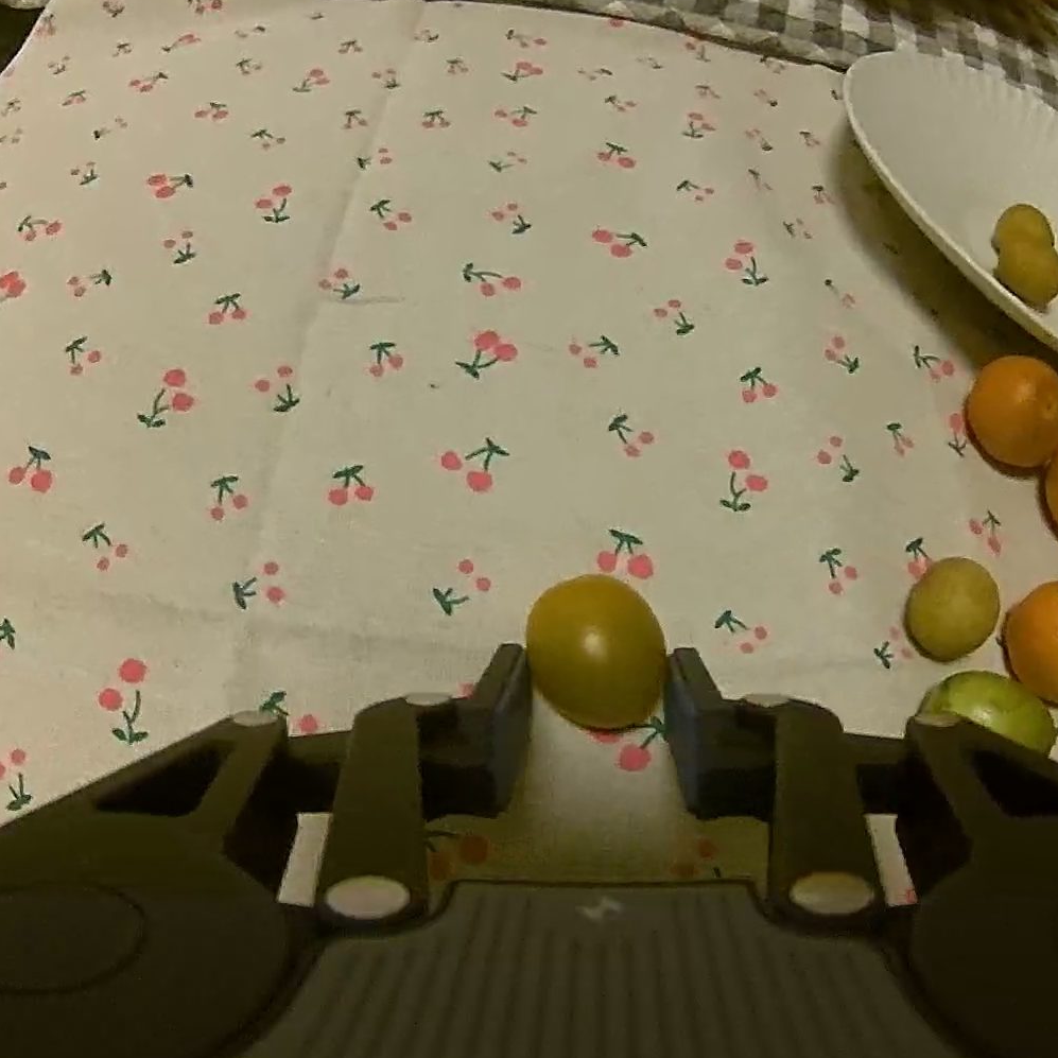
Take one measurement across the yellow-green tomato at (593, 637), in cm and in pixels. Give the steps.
True size ≈ 3.2 cm
Edges: (583, 577), (609, 729)
Size in the image = √((609 - 583)² + (729 - 577)²) = 154 px
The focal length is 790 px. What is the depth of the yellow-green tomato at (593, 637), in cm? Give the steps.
Distance = focal length × true size / size in the image = 790 × 3.2 / 154 = 16.4 cm
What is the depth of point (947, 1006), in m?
0.04
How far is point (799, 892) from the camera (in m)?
0.06
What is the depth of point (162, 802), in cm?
7.7
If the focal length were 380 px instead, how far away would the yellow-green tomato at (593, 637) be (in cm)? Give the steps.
Distance = focal length × true size / size in the image = 380 × 3.2 / 154 = 7.9 cm
